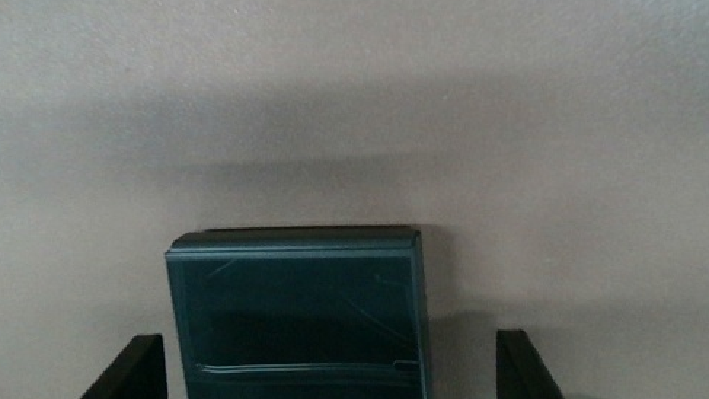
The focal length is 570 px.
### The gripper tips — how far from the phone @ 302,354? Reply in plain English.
Measured at the fingertips, my distance to the phone @ 302,354 is 2.0 cm.

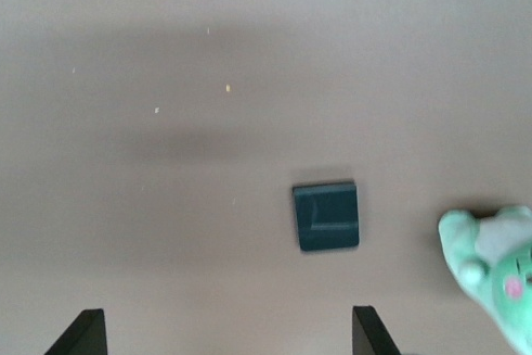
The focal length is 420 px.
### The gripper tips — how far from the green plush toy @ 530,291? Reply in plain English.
Measured at the fingertips, my distance to the green plush toy @ 530,291 is 29.6 cm.

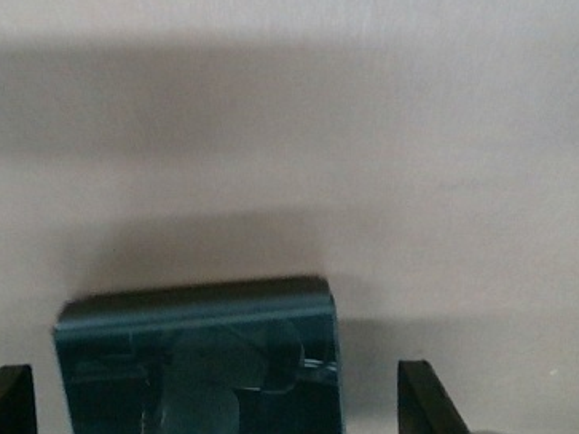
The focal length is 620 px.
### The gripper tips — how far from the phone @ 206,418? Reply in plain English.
Measured at the fingertips, my distance to the phone @ 206,418 is 1.4 cm.

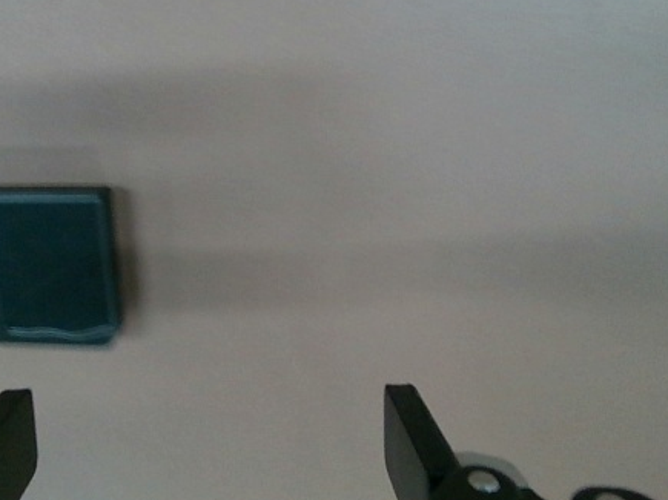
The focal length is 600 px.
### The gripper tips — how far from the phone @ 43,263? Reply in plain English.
Measured at the fingertips, my distance to the phone @ 43,263 is 15.3 cm.

